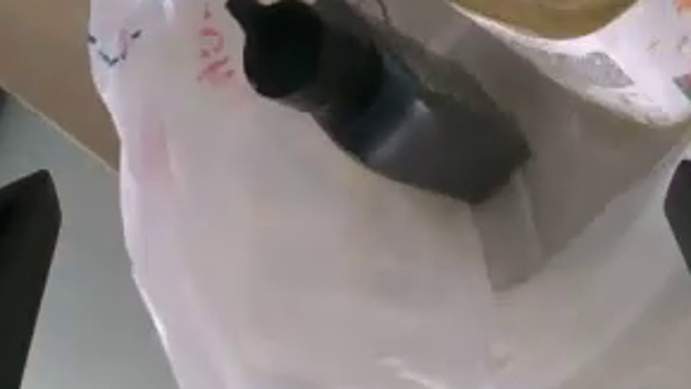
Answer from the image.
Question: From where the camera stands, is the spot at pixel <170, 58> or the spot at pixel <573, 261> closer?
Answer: Of the spot at pixel <170, 58> and the spot at pixel <573, 261>, the shallower in depth is the spot at pixel <170, 58>.

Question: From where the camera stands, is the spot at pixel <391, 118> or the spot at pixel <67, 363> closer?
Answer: Of the spot at pixel <391, 118> and the spot at pixel <67, 363>, the shallower in depth is the spot at pixel <391, 118>.

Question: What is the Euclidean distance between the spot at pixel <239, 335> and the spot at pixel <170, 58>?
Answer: distance from the spot at pixel <239, 335> to the spot at pixel <170, 58> is roughly 3.9in

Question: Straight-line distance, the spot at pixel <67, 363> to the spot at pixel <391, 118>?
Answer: The spot at pixel <67, 363> and the spot at pixel <391, 118> sit about 59.8in from each other.

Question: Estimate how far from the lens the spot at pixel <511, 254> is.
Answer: Relative to the camera, the spot at pixel <511, 254> sits at a depth of 12.5in.

